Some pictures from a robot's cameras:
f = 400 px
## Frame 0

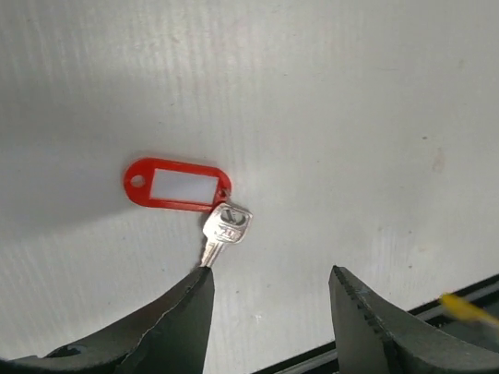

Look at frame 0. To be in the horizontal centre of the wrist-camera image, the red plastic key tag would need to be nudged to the right.
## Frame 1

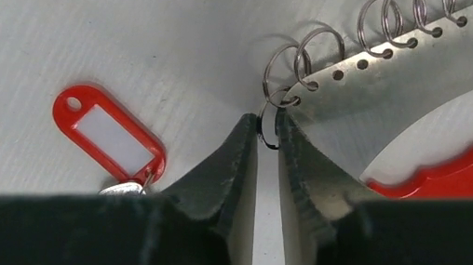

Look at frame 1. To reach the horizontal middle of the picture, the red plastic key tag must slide right.
